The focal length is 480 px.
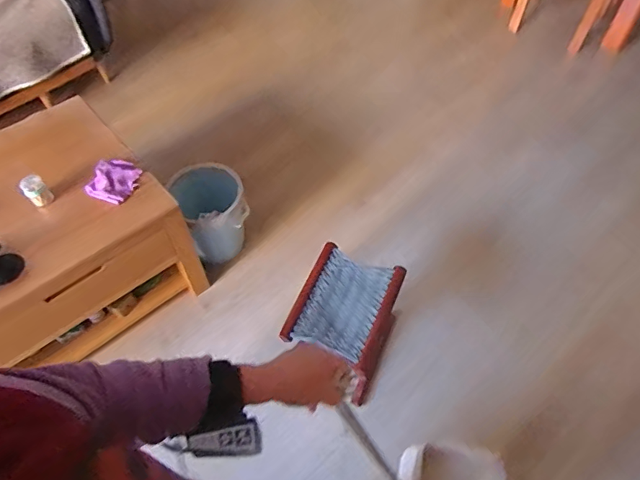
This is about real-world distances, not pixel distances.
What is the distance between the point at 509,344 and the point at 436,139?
92.0 cm

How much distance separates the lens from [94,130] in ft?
4.665

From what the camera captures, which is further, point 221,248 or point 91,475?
point 221,248

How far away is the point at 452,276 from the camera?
5.290 feet

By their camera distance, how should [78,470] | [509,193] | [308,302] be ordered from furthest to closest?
[509,193]
[308,302]
[78,470]

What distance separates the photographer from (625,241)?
5.854ft

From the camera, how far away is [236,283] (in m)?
1.558

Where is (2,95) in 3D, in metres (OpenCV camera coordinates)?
(-1.250, -0.569, 1.870)

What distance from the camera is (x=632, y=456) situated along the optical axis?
4.144ft

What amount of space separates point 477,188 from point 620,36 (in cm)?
122.0

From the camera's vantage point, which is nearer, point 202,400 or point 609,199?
point 202,400

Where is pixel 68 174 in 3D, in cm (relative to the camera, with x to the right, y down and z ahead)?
(-74.7, -19.6, 140.9)

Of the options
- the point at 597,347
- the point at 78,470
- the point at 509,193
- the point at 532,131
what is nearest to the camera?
the point at 78,470

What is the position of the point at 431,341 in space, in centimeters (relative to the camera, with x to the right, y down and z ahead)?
(33.3, 30.3, 142.2)

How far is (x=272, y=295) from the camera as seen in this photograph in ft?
5.032

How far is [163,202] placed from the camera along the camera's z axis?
124.8cm

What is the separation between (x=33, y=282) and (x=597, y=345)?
160.2 cm

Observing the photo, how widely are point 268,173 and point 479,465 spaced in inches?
51.05

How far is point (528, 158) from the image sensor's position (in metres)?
1.948

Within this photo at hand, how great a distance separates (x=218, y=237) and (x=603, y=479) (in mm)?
1266

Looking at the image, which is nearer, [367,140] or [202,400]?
[202,400]

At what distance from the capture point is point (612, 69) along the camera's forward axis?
2252 mm

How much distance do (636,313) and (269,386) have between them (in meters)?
1.579
